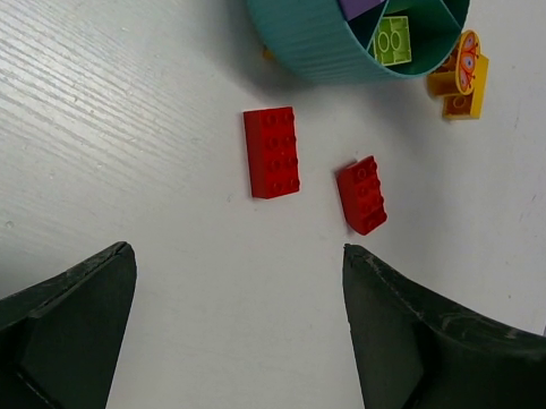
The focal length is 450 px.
- In a straight line, is the round teal divided bowl located at (298, 18) within 8 centimeters of where the gripper's fingertips are? (Y/N)
- N
- keeping the gripper still, which horizontal direction in the frame should the green plastic toy brick located at (391, 41) go to line up with it?
- left
- Would advancing the gripper 50 centimeters along its pointing direction carry the fingertips beyond the point level with the green plastic toy brick located at (391, 41)? (Y/N)
- Y
